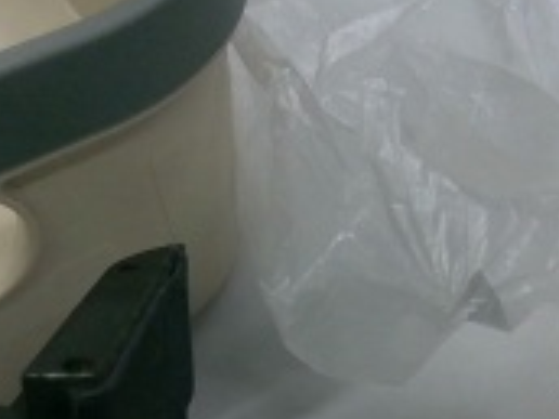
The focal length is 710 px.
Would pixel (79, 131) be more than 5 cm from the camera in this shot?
yes
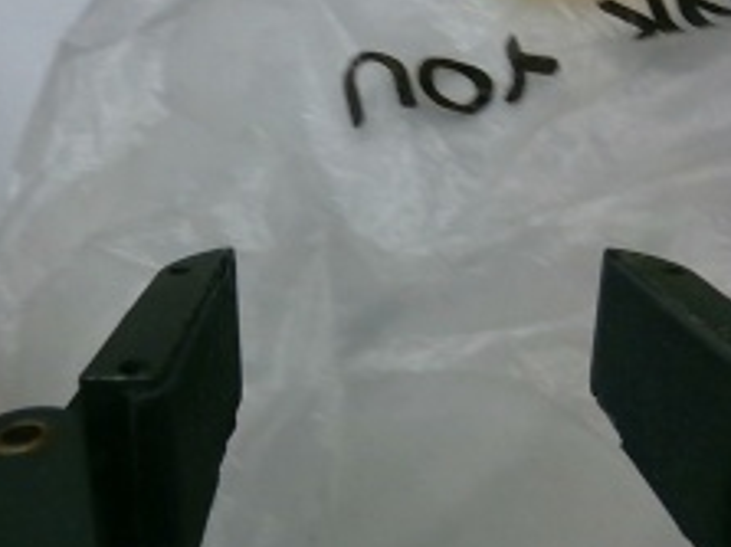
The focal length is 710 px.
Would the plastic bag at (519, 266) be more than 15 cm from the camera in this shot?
yes
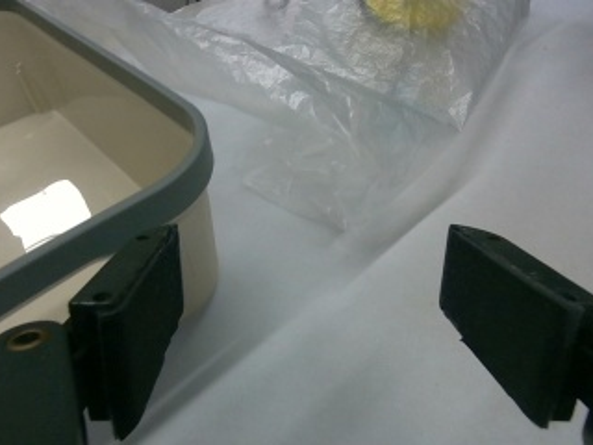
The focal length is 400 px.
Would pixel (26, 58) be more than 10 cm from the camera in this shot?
yes
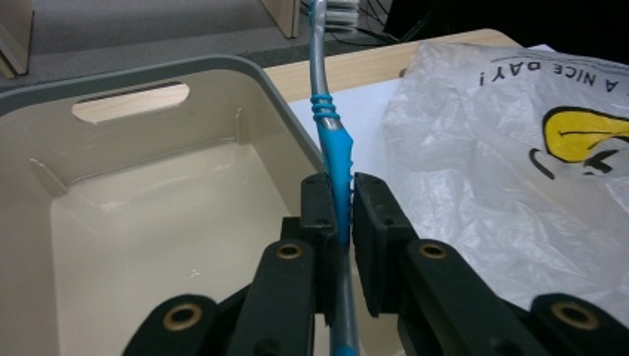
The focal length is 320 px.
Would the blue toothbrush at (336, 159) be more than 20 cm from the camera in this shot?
no
